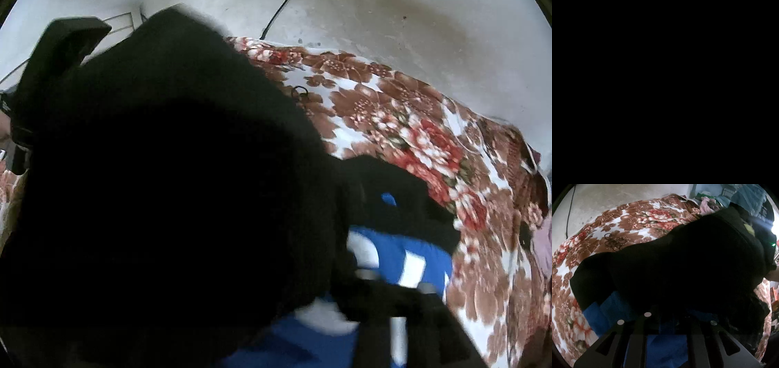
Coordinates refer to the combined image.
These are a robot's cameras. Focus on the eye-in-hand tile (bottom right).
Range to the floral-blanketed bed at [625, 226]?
about 360 mm
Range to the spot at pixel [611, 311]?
about 125 mm
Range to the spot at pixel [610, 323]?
about 122 mm
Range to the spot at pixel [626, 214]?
about 388 mm
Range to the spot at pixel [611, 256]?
about 157 mm
